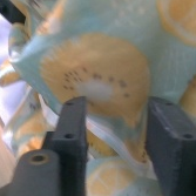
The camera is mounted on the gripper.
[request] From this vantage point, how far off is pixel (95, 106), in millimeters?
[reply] 125 millimeters
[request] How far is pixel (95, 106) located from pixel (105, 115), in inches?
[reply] 0.3 inches
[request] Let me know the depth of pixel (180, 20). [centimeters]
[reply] 10.7 centimeters
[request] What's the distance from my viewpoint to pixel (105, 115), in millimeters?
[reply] 127 millimeters
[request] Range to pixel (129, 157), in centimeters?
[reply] 12.4 centimeters
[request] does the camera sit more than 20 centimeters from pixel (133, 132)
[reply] No
